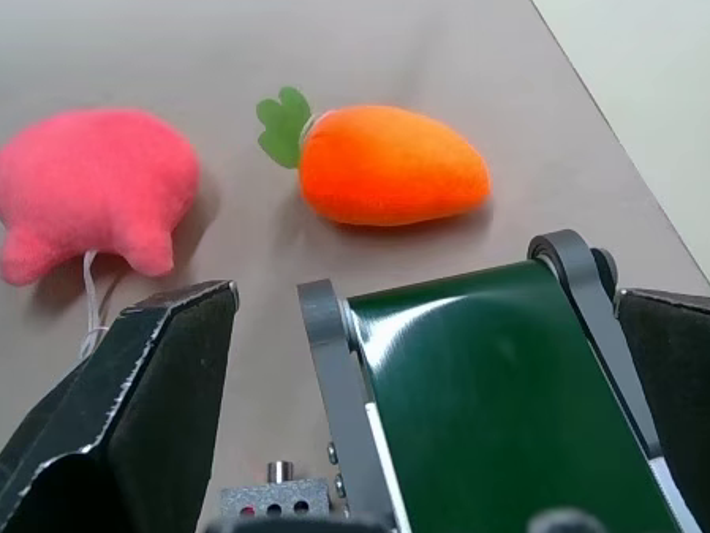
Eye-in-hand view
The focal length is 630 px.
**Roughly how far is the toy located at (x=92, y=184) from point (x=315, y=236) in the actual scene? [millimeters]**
The distance is about 108 millimeters.

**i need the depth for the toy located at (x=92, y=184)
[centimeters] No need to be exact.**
Somewhere near 29 centimeters.

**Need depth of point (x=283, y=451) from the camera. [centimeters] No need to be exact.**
About 27 centimeters.

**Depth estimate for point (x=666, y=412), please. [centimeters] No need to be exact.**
Approximately 9 centimeters.

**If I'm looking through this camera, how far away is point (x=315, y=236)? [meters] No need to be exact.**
Estimated at 0.33 meters.

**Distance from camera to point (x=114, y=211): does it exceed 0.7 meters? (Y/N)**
N

